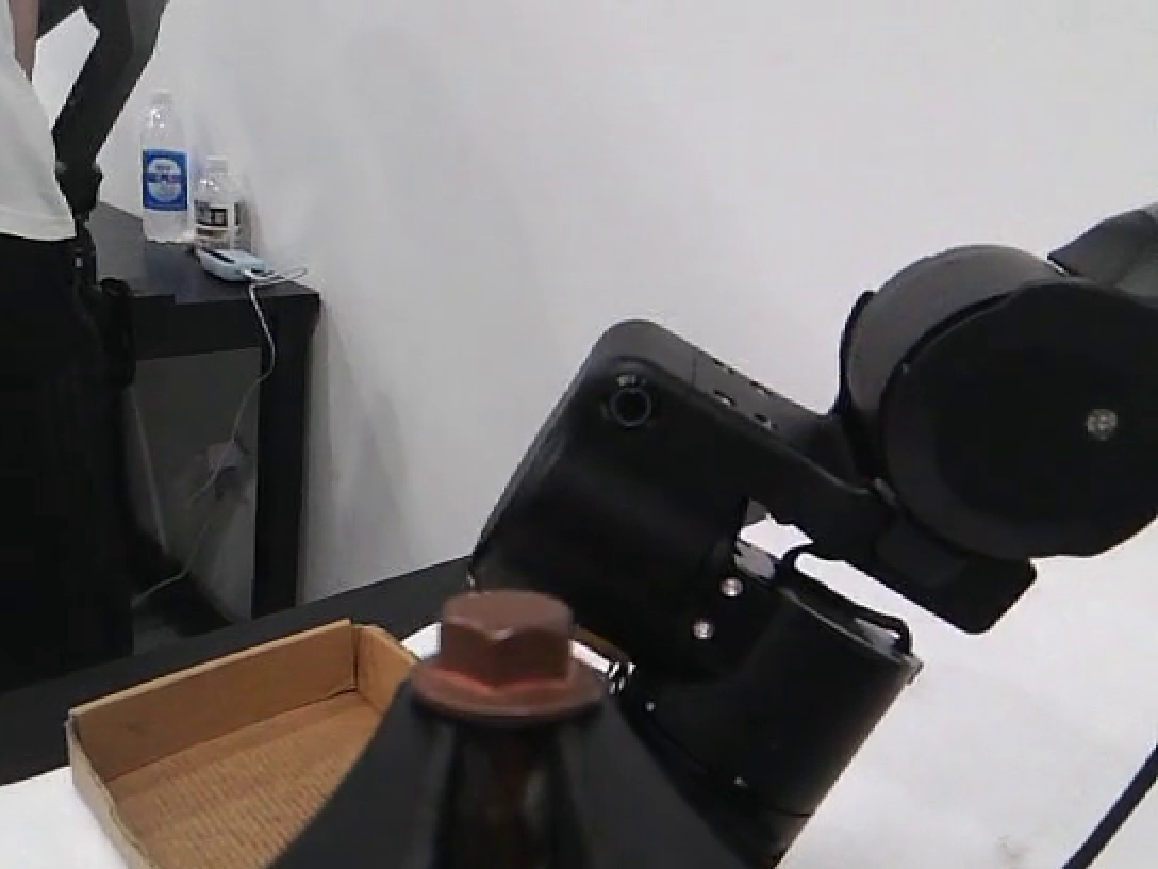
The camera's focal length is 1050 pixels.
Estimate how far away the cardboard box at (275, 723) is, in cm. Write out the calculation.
Physical size: about 16.7 cm
Endpoints: (107, 836), (396, 643)
Size in the image = sqrt((396 - 107)^2 + (836 - 643)^2) = 348 px
Depth = focal length * physical size / size in the image = 1050 * 16.7 / 348 = 50.4 cm
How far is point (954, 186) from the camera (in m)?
0.709
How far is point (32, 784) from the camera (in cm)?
48.7
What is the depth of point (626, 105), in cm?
92.7
